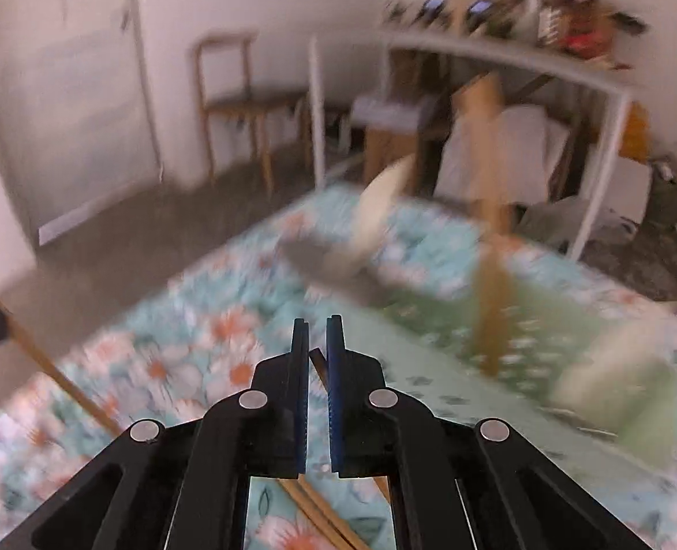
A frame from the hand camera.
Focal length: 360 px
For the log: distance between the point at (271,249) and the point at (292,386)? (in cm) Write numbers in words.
Thirty-two centimetres
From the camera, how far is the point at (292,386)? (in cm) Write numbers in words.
Nine centimetres
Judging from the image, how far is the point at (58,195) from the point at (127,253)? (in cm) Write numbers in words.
Fifty-nine centimetres
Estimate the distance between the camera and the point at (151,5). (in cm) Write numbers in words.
One hundred two centimetres
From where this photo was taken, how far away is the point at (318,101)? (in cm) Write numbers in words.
One hundred twenty-seven centimetres
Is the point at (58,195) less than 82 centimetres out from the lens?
Nope
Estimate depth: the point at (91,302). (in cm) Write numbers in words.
Ninety-six centimetres
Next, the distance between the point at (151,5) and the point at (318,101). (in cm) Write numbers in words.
Eighty-nine centimetres
